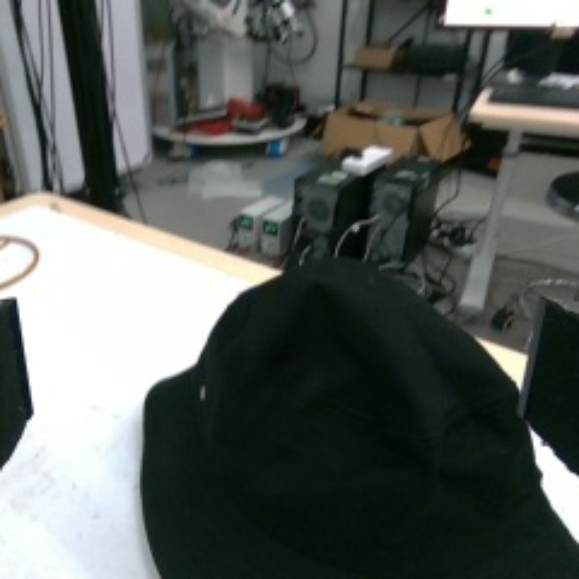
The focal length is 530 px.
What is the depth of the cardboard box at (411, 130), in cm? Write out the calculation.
Physical size: about 66.1 cm
Edge pixels: (327, 127), (462, 133)
Size in the image = sqrt((462 - 327)^2 + (133 - 127)^2) = 135 px
Depth = focal length * physical size / size in the image = 530 * 66.1 / 135 = 259.5 cm
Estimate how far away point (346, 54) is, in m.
3.238
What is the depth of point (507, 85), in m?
1.451
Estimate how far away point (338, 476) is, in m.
0.268
